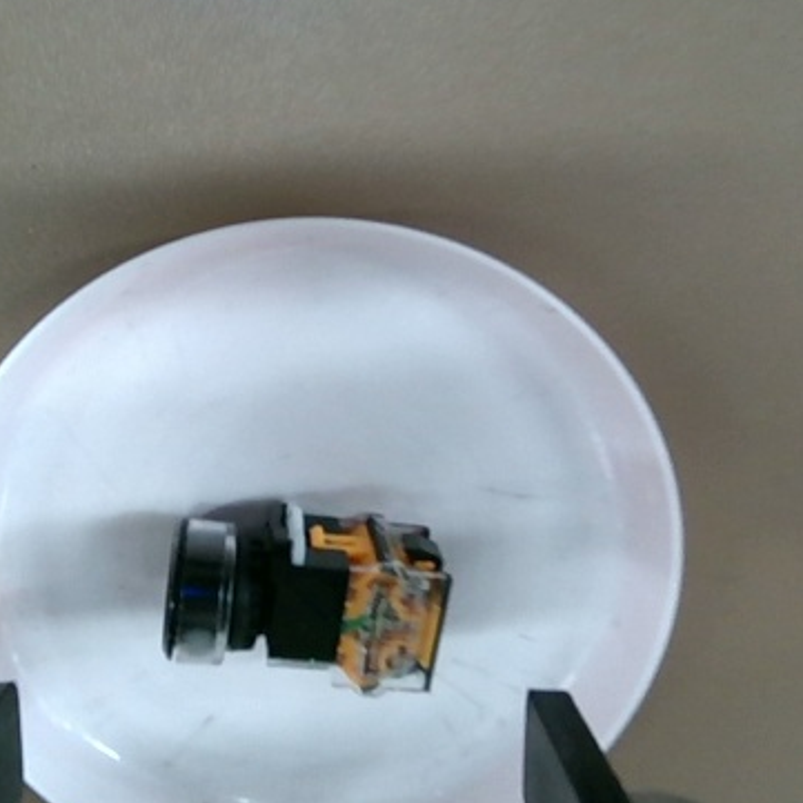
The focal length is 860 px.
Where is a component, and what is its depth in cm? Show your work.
Location: (348, 592)
Endpoints: (169, 569), (443, 615)
Size in the image = √((443 - 169)² + (615 - 569)²) = 278 px
Physical size ≈ 6.6 cm
Depth = focal length × physical size / size in the image = 860 × 6.6 / 278 = 20.4 cm
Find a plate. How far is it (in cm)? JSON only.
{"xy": [334, 365], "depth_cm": 21.3}
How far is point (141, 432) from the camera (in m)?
0.215
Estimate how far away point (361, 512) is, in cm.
22.6
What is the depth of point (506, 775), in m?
0.243
